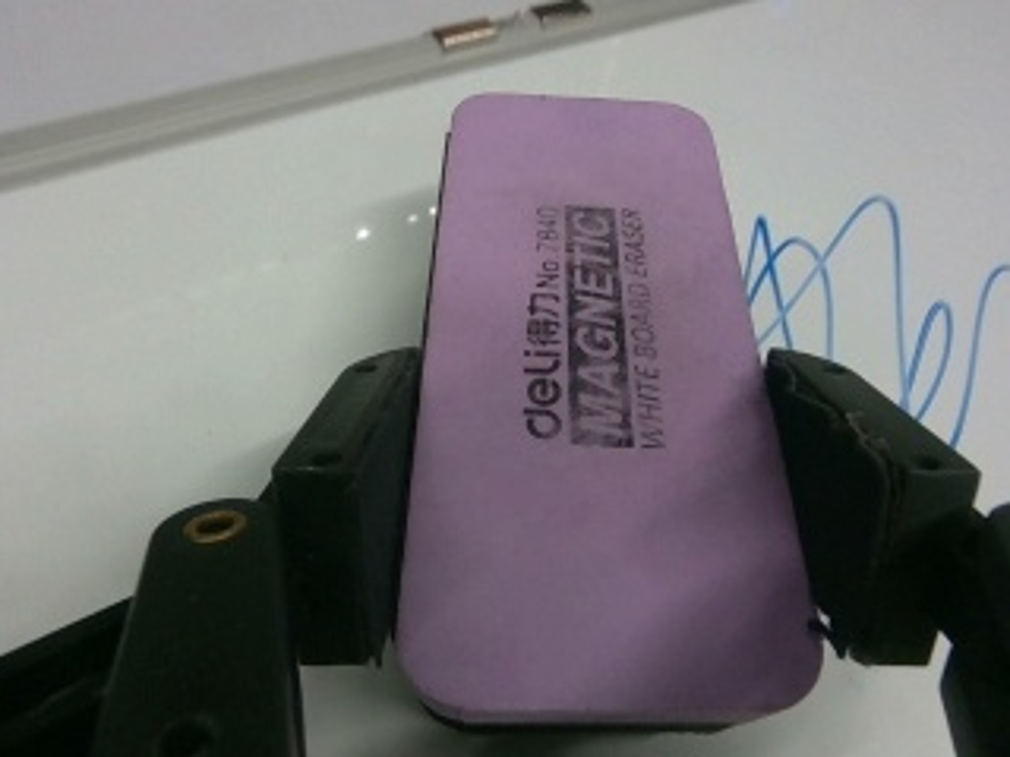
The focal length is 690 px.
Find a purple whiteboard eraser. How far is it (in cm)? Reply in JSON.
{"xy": [607, 607], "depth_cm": 7.7}
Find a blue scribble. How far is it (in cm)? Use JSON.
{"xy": [765, 285], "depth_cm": 16.3}
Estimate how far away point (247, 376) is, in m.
0.13
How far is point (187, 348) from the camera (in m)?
0.13
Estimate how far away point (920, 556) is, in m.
0.07
